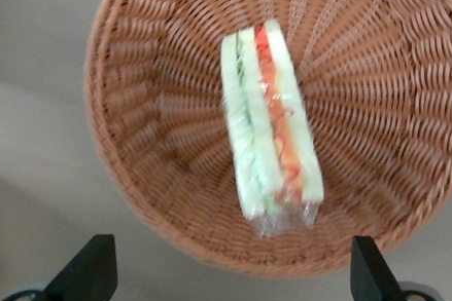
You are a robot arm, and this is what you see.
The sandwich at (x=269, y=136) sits 25.3 centimeters from the camera.
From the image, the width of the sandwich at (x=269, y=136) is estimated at 5.2 centimeters.
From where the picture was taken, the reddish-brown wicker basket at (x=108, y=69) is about 30.6 centimeters away.
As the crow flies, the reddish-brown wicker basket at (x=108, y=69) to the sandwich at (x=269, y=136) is 14.2 centimeters.
